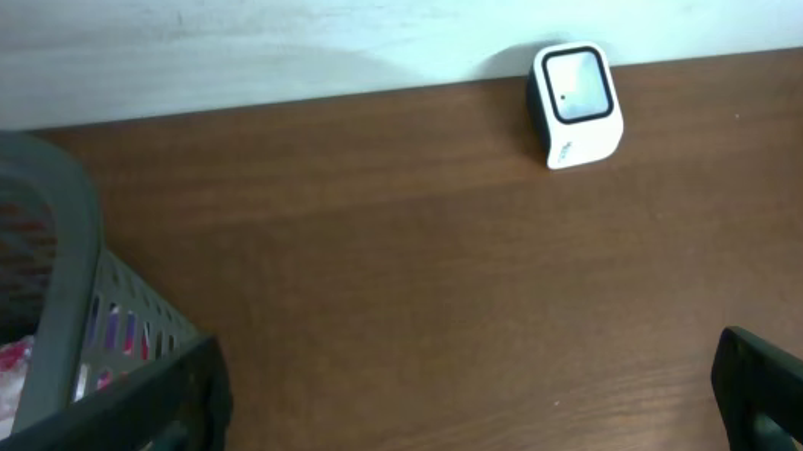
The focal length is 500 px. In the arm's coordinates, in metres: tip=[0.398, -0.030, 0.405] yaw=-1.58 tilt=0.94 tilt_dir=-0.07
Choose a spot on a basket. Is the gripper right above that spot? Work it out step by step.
Basket: pixel (67, 296)
Where the gripper would land: (433, 426)
Offset right in the image ≈ -0.167 m
Offset up in the image ≈ 0.040 m
Image right, in the arm's axes = (cos(yaw), sin(yaw)) = (cos(-1.58), sin(-1.58)) = (-0.009, -1.000)
Image up, in the arm's axes = (-sin(yaw), cos(yaw)) = (1.000, -0.009)
Move = offset right × image right + offset up × image up = -0.167 × (-0.009, -1.000) + 0.040 × (1.000, -0.009) = (0.042, 0.167) m
Goal = tip + move = (0.398, -0.030) + (0.042, 0.167) = (0.440, 0.137) m
Distance to move = √(0.042² + 0.167²) = 0.172 m
Lined up (within 0.02 m)? 0.172 ≥ 0.02, so no
